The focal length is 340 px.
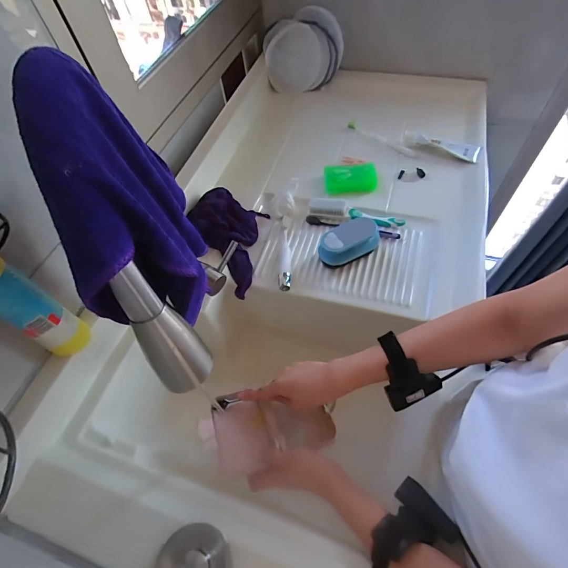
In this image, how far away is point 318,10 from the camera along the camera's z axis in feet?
2.79

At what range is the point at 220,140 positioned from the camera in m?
1.22

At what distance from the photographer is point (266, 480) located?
1.476 feet

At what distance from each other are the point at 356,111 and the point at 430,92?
216 millimetres

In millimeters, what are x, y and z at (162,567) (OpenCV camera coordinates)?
(-129, 302, 362)

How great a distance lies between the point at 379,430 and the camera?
64.8 cm

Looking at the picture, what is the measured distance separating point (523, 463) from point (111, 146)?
1.223 ft

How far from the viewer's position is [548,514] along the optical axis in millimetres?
219

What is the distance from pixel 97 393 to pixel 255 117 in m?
0.95

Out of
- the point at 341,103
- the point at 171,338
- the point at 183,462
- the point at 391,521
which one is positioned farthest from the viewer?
the point at 341,103

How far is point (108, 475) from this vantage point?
0.45 metres

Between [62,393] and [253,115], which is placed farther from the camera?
[253,115]

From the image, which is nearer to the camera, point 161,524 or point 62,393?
point 161,524

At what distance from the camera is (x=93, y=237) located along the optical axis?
8.47 inches

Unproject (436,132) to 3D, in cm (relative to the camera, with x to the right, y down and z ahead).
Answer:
(48.5, -48.2, 107.7)

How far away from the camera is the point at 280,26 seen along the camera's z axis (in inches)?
34.92

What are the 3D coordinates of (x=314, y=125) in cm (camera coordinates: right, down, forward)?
(10.2, -53.4, 114.3)

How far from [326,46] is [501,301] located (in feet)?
2.84

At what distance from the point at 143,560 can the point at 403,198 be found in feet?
2.35

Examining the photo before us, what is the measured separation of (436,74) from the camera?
912 millimetres

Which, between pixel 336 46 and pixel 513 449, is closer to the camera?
pixel 513 449

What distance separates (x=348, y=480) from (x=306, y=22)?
1.03 meters

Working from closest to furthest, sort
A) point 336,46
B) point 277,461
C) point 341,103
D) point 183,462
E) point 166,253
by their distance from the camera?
point 166,253
point 277,461
point 183,462
point 336,46
point 341,103
